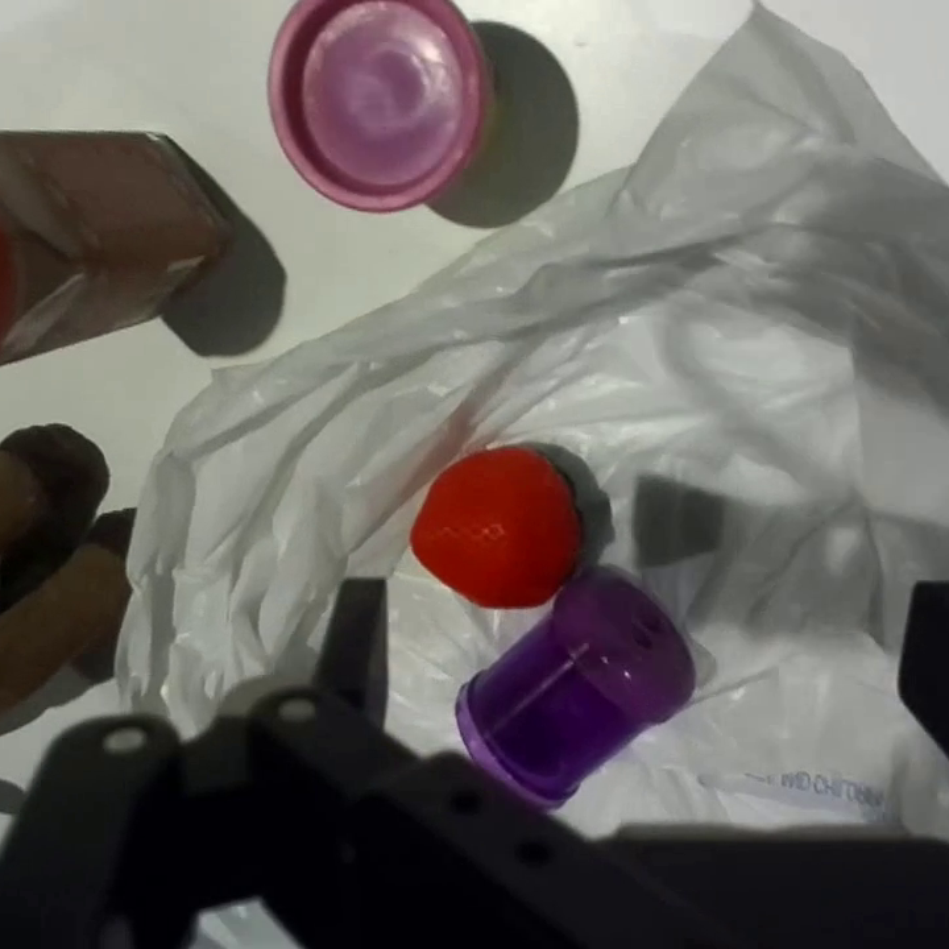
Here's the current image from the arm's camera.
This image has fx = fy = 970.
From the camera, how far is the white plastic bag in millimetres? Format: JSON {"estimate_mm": 250}
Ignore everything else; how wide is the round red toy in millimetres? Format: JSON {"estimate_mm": 45}
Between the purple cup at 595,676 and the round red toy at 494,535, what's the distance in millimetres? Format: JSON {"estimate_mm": 46}
